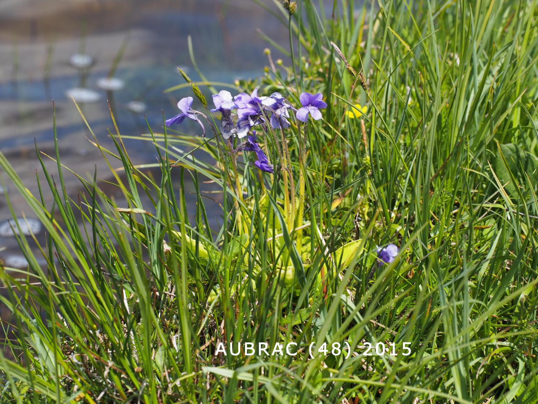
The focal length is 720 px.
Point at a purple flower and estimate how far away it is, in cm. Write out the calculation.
Location: (225, 110)
Opposite edges: (221, 91), (230, 137)
Size in the image = √((230 - 221)² + (137 - 91)²) = 47 px
True size ≈ 3.2 cm
Depth = focal length · true size / size in the image = 720 · 3.2 / 47 = 49.0 cm
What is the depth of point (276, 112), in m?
0.47
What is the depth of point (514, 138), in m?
0.61
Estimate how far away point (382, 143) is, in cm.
53.3
